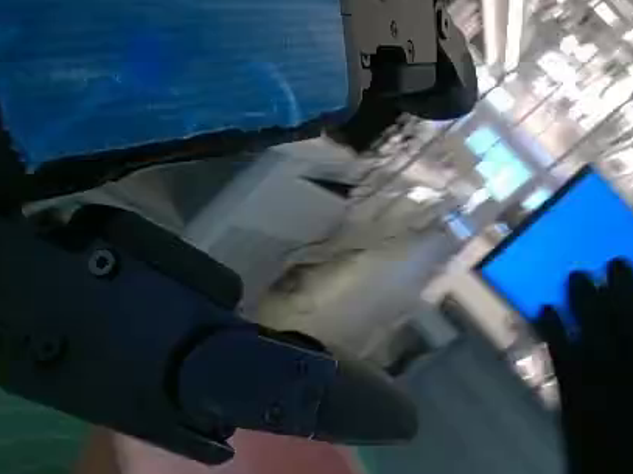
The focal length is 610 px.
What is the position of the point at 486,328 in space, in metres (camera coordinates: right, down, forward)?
(0.376, 0.203, 1.339)

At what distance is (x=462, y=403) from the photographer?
1.18m

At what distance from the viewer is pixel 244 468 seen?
0.41 m

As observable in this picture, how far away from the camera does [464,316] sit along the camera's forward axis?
130.6 cm

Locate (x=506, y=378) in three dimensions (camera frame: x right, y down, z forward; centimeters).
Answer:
(38.0, 28.3, 120.7)

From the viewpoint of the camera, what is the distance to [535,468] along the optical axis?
3.749ft

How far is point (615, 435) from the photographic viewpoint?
12.68 inches

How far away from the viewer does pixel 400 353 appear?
4.451 feet

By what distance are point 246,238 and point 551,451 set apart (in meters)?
0.91

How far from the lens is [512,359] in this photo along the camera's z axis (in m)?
1.28

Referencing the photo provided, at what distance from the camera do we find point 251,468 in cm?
40.5

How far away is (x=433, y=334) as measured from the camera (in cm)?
132.2

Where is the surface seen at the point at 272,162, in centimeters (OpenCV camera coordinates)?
(-10.3, -18.0, 147.8)
